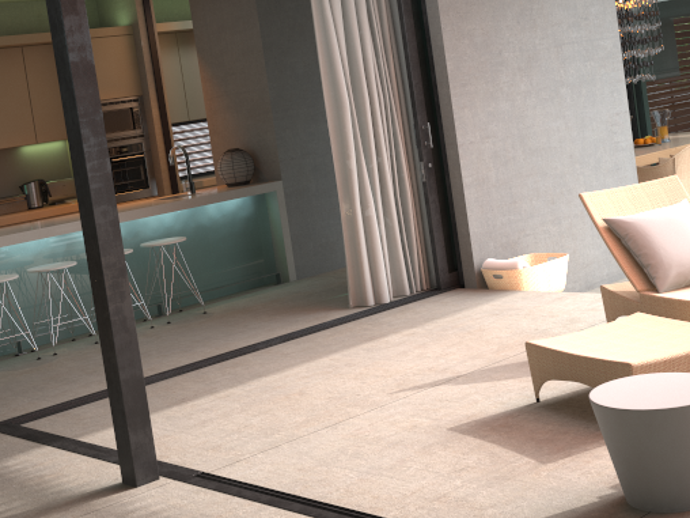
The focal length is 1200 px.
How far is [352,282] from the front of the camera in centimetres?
894

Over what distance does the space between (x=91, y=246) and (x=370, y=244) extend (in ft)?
12.8

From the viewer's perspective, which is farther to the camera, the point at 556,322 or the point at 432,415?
the point at 556,322

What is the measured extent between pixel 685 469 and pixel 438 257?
5.01 meters

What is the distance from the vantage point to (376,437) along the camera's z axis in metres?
5.65

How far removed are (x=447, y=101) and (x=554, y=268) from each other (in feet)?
4.87

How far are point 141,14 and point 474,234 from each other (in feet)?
15.3

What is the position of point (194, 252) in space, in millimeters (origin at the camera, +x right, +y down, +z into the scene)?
(-1279, -61, 10209)

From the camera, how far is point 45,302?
888 cm

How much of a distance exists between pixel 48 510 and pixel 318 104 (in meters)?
6.30

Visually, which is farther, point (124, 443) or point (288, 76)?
point (288, 76)

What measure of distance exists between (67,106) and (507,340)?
10.6ft

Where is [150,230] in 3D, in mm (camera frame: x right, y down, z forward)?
(-1616, -238, 9913)

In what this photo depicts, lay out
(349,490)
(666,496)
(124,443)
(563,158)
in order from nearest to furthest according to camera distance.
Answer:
(666,496), (349,490), (124,443), (563,158)

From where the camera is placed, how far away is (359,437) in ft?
18.7

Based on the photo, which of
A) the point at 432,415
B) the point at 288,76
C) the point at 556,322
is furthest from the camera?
the point at 288,76

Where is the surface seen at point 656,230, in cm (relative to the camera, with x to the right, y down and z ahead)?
(175, -16, 679)

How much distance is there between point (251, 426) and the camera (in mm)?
6151

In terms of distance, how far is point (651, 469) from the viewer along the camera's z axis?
4213 millimetres

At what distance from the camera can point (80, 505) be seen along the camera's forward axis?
17.1ft

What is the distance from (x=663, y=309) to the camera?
21.3 feet

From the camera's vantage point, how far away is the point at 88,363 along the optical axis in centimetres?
828

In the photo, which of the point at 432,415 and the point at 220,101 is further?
the point at 220,101
